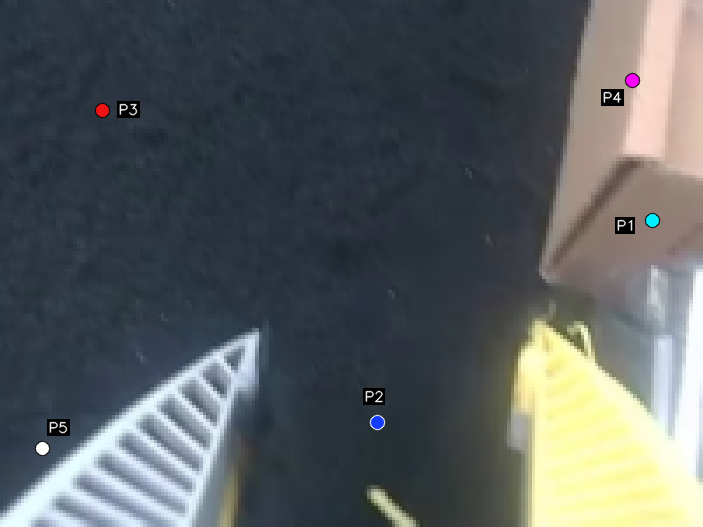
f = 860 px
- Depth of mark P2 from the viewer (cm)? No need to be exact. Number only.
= 18
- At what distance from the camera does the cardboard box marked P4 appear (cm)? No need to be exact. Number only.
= 17
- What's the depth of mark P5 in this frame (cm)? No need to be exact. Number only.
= 17
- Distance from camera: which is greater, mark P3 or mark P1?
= mark P3
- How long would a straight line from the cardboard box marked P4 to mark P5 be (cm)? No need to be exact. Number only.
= 14
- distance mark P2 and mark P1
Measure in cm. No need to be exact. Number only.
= 7
